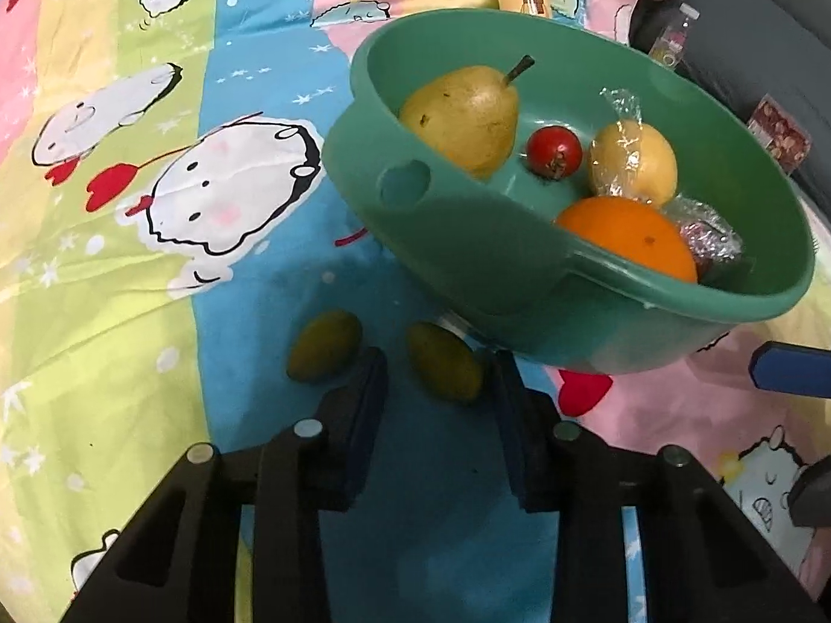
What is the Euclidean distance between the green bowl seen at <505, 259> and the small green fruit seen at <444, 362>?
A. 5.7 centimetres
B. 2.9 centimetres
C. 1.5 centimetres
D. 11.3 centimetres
A.
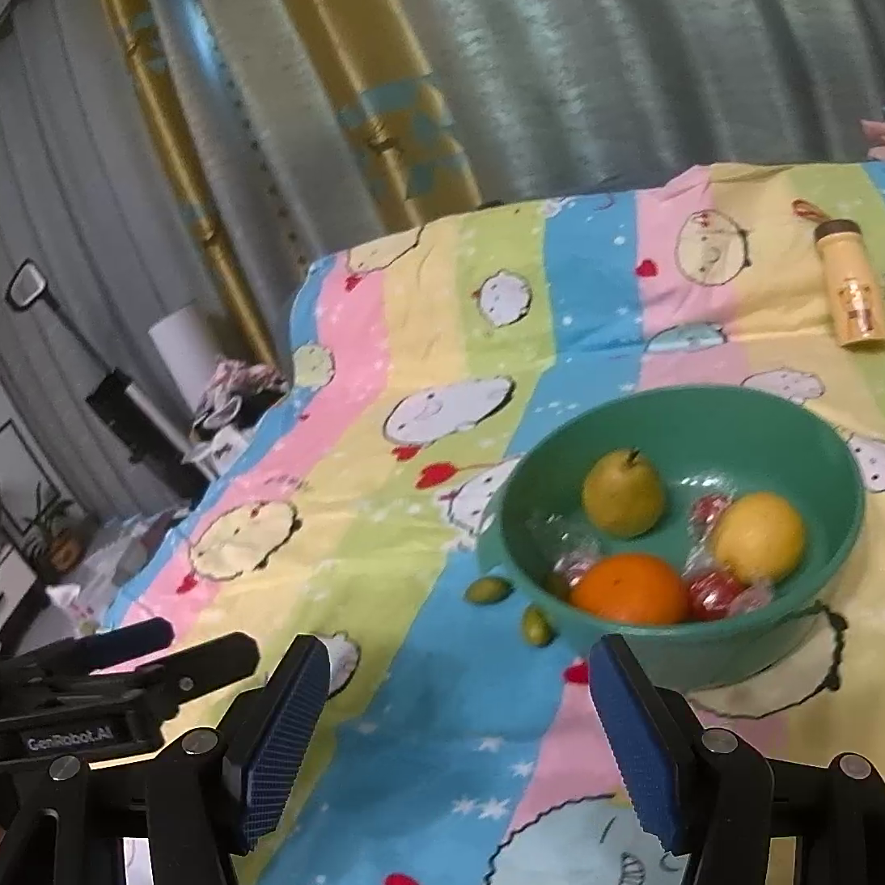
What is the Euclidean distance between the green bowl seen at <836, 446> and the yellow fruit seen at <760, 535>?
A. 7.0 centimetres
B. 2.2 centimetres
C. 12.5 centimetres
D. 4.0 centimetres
A.
